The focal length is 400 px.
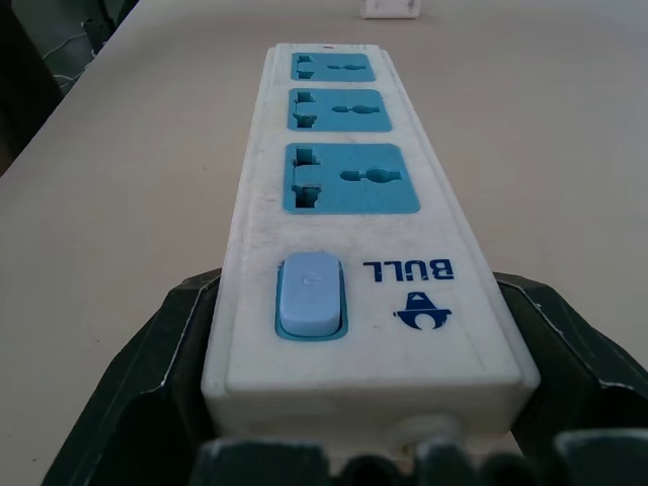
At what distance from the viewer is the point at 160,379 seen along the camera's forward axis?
0.058m

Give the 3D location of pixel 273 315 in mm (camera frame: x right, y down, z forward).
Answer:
(-8, 13, 69)

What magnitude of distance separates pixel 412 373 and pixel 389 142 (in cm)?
7.1

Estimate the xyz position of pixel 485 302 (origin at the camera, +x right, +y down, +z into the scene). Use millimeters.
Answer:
(30, 11, 71)

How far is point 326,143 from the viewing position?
112 millimetres

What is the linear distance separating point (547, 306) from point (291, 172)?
0.208ft

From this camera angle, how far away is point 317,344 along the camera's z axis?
0.066 meters

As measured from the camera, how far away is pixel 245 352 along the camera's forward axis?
6.4cm

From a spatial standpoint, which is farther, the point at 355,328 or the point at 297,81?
the point at 297,81

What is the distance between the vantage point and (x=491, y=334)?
67 mm

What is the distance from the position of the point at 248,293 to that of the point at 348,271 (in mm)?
19

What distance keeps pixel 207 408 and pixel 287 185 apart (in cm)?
5.3

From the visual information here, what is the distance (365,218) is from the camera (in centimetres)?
8.7

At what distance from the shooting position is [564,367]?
61mm

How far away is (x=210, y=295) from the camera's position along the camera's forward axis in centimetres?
7.7

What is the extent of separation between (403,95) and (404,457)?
116 mm

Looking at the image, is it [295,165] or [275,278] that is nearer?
[275,278]

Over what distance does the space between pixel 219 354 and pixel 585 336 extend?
2.32 inches

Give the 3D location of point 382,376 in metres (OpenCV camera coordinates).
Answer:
(0.010, 0.021, 0.062)

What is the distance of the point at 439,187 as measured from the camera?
99mm
